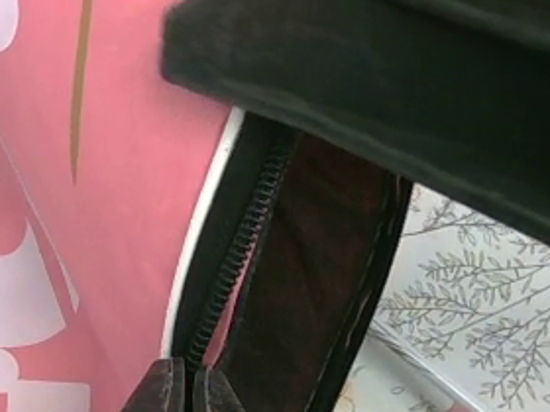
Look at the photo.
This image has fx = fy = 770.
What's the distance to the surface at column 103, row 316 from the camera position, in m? I'd estimate 0.161m.
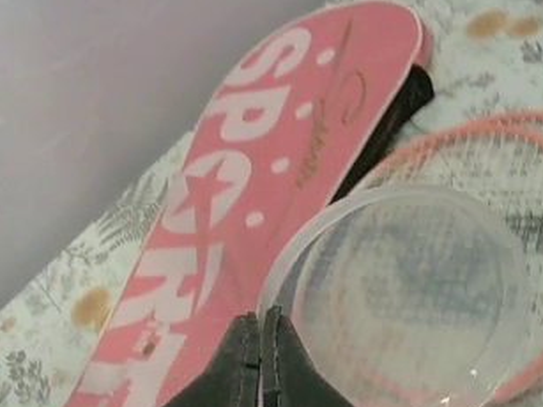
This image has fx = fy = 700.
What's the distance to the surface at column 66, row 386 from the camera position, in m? I'd estimate 0.604m.
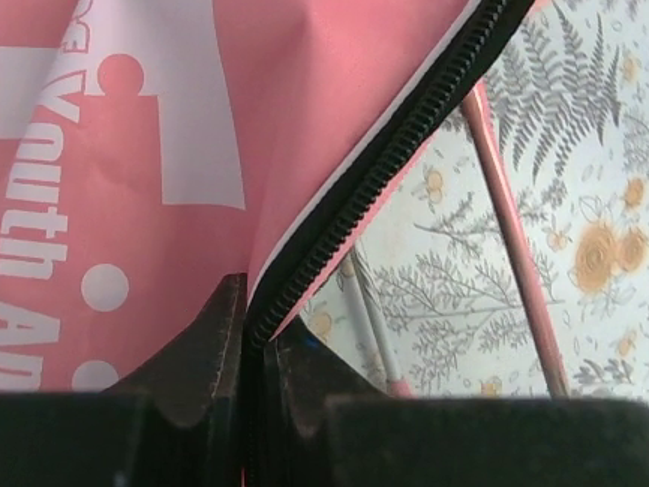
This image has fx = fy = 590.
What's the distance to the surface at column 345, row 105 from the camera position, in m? I'd estimate 0.118m.
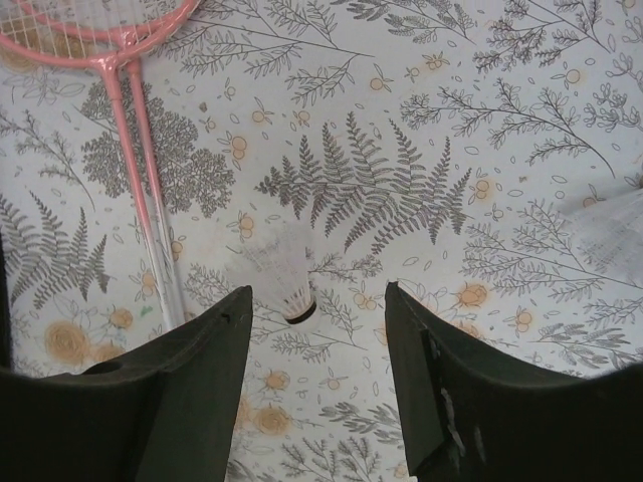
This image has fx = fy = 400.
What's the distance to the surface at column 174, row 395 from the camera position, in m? I'd estimate 0.072m.
